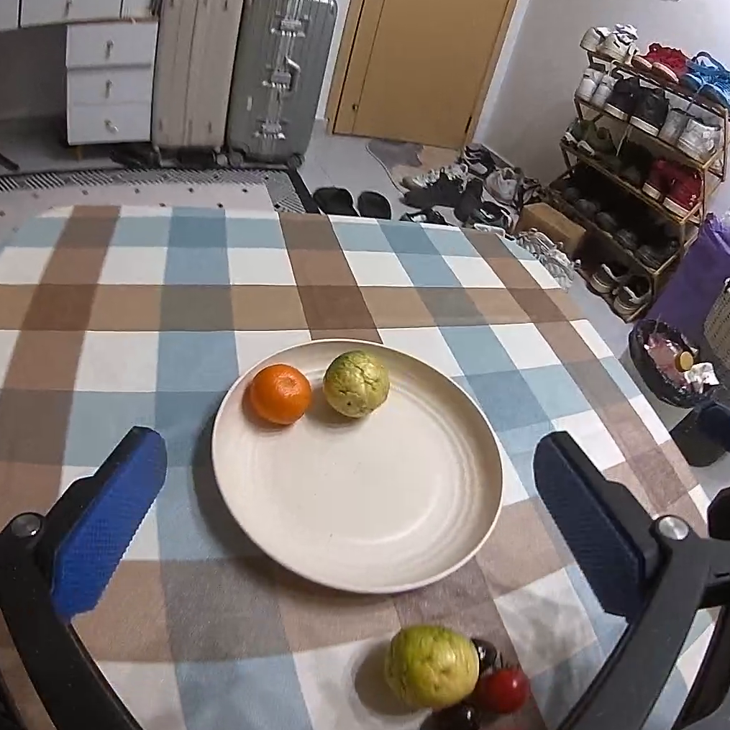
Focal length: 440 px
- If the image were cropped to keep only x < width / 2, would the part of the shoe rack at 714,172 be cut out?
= yes
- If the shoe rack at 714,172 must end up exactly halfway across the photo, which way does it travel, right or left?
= left
